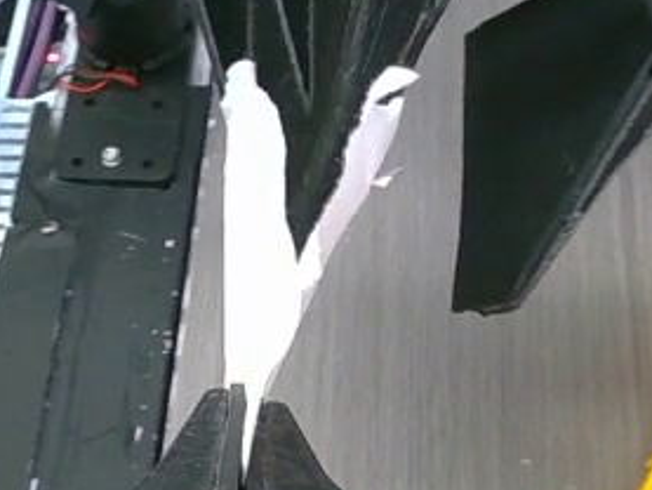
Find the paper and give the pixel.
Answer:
(262, 227)

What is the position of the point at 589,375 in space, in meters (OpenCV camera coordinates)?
(0.128, 0.064, 0.455)

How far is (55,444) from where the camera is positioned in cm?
44.4

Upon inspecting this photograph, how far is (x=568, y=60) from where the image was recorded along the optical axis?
21.8 cm

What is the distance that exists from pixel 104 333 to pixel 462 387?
0.601 ft

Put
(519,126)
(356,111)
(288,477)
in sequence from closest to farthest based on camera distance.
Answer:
(288,477) < (356,111) < (519,126)

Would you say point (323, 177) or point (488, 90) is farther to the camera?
point (488, 90)

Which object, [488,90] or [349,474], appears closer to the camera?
[488,90]

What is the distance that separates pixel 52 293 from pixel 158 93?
132mm

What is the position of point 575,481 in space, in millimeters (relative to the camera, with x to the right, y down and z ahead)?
(116, 111, 431)

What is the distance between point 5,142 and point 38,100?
0.109ft

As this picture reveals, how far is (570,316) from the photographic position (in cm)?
46.9

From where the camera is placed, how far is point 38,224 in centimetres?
49.7

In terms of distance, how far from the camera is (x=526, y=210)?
0.22 m

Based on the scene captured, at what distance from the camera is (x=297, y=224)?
175mm

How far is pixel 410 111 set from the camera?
52.7 cm

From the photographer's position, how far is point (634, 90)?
0.668ft

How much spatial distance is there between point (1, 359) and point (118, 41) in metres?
0.18
